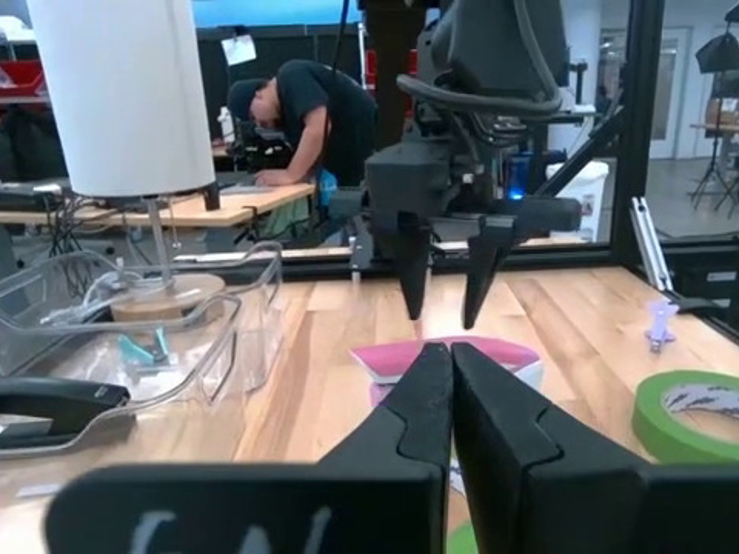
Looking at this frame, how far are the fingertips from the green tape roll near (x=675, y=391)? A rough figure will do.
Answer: approximately 37 cm
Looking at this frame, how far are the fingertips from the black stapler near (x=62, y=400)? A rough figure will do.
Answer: approximately 42 cm
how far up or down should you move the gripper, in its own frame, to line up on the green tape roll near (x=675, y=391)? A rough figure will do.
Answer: down 17 cm
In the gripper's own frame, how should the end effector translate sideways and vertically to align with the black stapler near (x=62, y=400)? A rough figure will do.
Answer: left 29 cm and down 17 cm
